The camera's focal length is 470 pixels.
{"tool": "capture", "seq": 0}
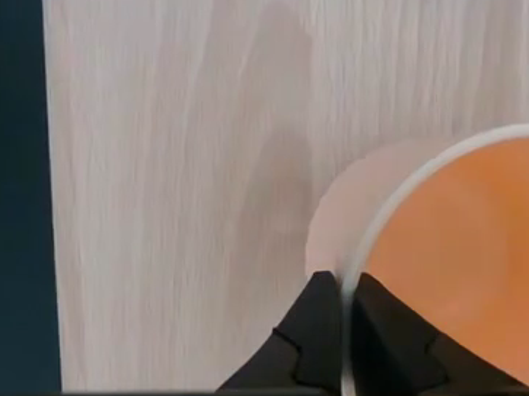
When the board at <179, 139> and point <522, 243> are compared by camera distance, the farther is the board at <179, 139>.
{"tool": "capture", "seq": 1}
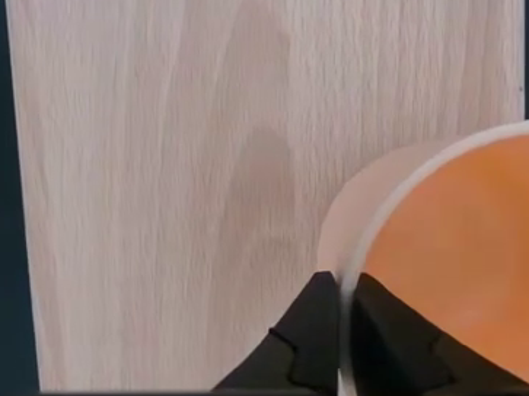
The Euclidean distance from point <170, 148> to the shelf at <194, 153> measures 0.01 m.
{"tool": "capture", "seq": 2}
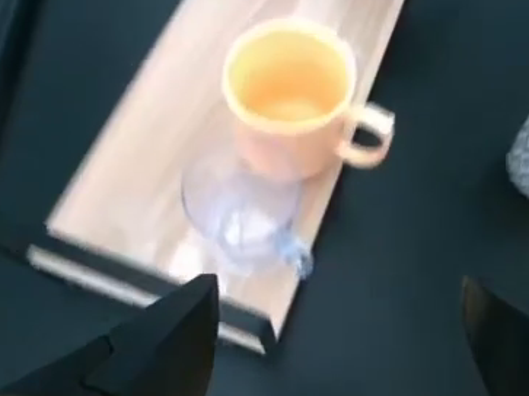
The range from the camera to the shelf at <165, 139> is 0.40 m.
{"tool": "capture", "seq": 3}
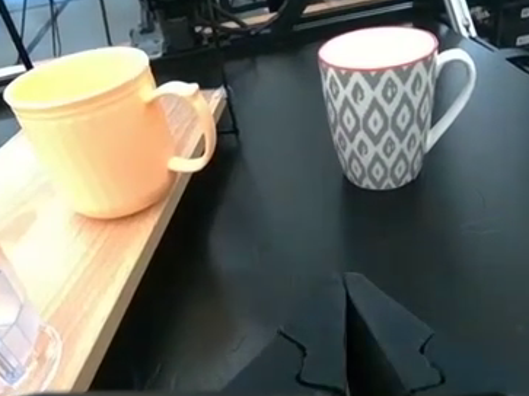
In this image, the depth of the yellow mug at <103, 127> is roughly 0.28 m.
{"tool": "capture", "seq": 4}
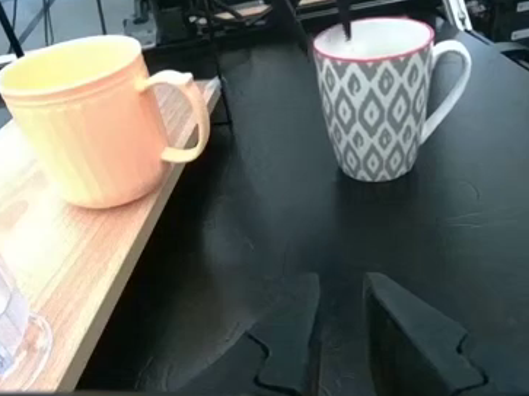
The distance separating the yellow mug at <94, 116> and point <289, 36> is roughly 0.47 m.
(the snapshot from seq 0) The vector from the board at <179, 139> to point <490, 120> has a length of 0.12 m.
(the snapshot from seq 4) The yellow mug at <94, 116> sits 0.27 m from the camera.
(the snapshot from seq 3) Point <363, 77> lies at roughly 0.31 m from the camera.
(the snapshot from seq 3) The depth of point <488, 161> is 0.38 m.
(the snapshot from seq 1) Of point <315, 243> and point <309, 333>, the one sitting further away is point <315, 243>.
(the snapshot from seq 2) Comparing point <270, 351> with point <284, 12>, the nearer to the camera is point <270, 351>.
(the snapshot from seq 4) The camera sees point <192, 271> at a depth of 0.33 m.
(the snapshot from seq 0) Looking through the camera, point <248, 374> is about 0.06 m away.
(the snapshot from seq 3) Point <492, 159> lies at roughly 0.38 m from the camera.
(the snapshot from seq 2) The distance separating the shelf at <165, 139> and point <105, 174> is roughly 0.06 m.
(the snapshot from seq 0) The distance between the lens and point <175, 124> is 0.19 m.
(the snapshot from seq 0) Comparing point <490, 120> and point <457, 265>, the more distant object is point <490, 120>.
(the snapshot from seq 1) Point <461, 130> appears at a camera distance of 0.18 m.
